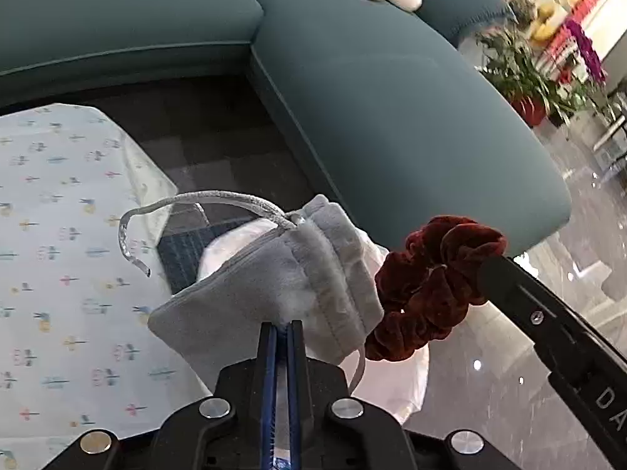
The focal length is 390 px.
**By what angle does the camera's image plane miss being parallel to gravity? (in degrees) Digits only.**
50

